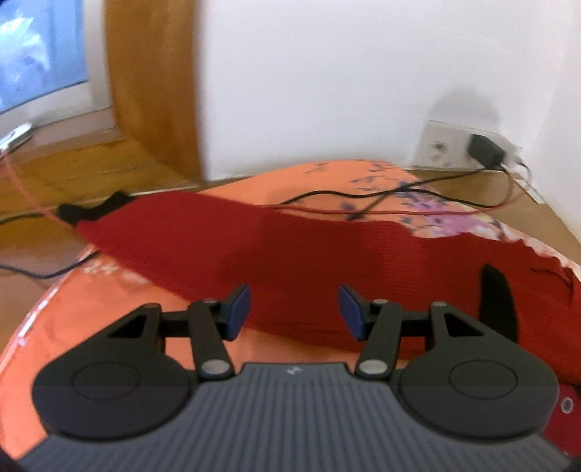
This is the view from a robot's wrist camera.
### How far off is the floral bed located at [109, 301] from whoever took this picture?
191 millimeters or so.

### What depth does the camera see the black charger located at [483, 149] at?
Looks like 386 millimeters.

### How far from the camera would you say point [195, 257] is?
I'd say 222 millimeters.

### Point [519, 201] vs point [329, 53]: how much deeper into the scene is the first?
Depth difference is 161 millimeters.

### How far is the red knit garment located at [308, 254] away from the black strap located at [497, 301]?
Roughly 207 millimeters.

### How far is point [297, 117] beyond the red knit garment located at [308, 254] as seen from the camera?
Point [297, 117] is farther by 82 millimeters.

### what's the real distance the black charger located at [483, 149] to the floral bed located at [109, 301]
I'd say 574 millimeters.

